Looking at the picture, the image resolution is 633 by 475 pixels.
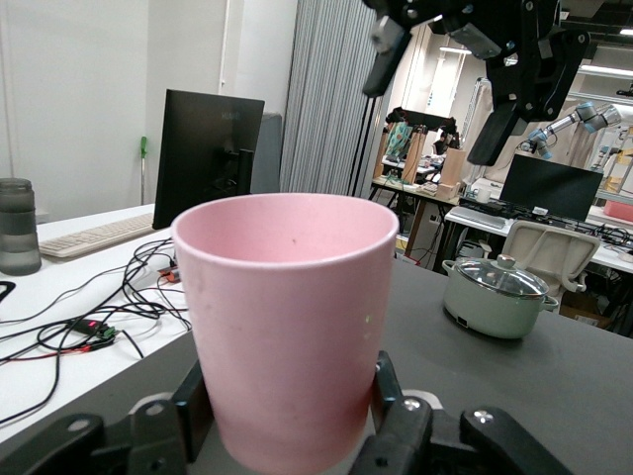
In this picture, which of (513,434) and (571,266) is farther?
(571,266)

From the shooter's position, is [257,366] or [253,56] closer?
[257,366]

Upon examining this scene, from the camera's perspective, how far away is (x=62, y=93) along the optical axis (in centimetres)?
204.7

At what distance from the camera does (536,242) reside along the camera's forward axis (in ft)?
6.494

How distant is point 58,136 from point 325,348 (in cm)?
252.6

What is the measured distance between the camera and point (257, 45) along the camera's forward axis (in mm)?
2260

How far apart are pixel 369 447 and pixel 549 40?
13.07 inches

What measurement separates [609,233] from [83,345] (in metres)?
3.039

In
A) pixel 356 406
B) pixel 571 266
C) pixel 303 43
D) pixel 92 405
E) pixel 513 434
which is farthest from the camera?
pixel 303 43

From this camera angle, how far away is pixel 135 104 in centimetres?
243.9

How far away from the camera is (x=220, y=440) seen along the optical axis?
0.562 meters

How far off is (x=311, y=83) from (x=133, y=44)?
111.6 cm

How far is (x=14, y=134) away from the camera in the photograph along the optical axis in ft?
6.254

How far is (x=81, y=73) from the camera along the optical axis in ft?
6.890

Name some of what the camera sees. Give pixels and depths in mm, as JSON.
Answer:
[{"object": "cup", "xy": [282, 317], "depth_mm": 91}]

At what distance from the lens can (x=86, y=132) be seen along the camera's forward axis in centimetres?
221.6

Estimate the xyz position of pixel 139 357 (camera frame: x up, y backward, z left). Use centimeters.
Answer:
(-21.3, -69.7, 32.9)

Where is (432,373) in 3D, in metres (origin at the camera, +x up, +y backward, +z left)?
(-0.279, -0.808, -0.239)
